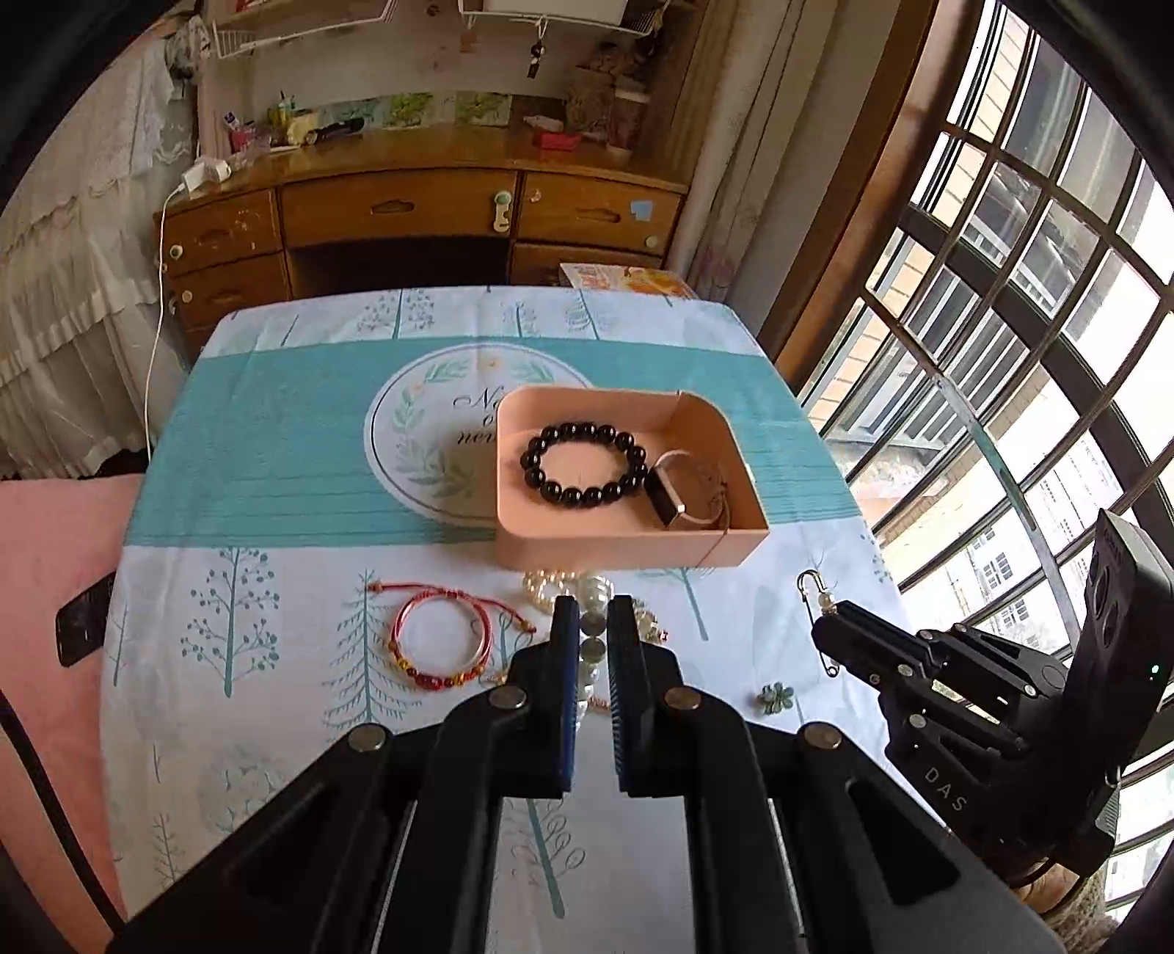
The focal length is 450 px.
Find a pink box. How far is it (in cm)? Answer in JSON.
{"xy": [621, 534], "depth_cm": 26.3}
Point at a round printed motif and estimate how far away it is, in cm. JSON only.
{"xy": [430, 432], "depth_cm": 34.1}
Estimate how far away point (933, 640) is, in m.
0.147
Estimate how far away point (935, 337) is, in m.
0.924
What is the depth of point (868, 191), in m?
0.507
